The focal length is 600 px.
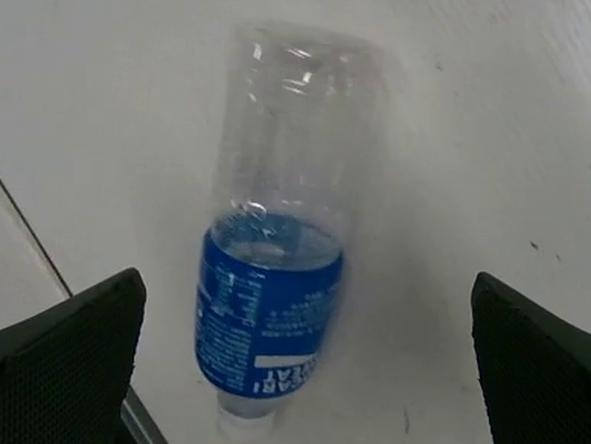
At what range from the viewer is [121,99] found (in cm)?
32.5

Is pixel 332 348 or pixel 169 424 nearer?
pixel 332 348

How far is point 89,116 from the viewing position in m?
0.334

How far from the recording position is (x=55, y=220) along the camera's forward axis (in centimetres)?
35.7

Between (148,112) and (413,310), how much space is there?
0.173 meters

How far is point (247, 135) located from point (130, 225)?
0.089 m

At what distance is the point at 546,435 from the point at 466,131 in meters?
0.197

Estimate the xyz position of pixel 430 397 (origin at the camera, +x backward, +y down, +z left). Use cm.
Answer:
(-30.8, 9.1, -7.0)

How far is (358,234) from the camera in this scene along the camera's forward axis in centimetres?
30.0

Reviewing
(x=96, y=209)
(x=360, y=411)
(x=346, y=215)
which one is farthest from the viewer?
(x=96, y=209)

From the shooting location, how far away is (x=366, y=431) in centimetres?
32.4

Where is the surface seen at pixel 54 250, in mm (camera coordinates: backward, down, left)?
(-362, 17, 143)

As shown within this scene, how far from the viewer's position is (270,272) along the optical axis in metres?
0.251

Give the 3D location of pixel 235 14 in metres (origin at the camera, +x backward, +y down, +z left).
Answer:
(-0.294, -0.102, 0.029)

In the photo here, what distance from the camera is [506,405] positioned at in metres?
0.116

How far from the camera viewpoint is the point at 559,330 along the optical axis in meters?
0.102

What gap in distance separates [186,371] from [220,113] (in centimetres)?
15.1

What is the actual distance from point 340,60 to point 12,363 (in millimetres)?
225

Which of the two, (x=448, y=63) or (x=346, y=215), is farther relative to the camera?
(x=346, y=215)

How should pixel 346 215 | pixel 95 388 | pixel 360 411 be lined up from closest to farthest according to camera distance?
pixel 95 388 < pixel 346 215 < pixel 360 411

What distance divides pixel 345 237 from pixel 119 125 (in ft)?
0.449

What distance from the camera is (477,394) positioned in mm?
299

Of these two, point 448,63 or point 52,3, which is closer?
point 448,63
